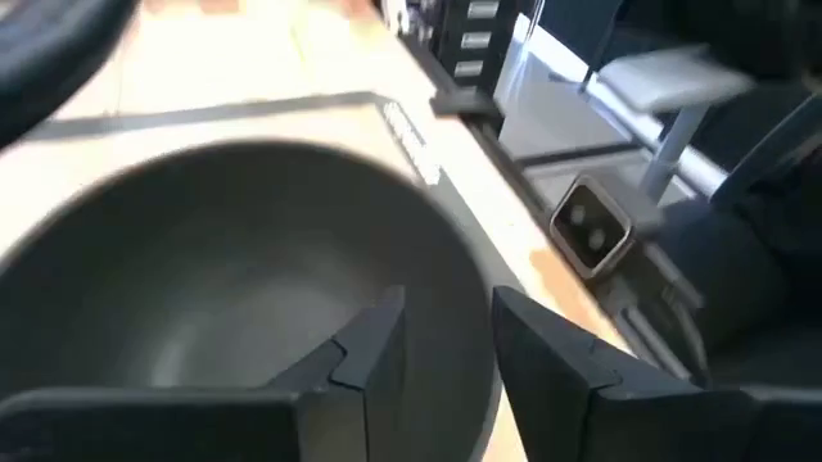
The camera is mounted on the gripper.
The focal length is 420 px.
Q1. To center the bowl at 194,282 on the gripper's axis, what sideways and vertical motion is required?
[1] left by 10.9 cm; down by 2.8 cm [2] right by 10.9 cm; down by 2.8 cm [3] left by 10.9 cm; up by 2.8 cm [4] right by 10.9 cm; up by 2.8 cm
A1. 1

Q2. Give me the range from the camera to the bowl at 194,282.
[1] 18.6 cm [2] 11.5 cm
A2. 1

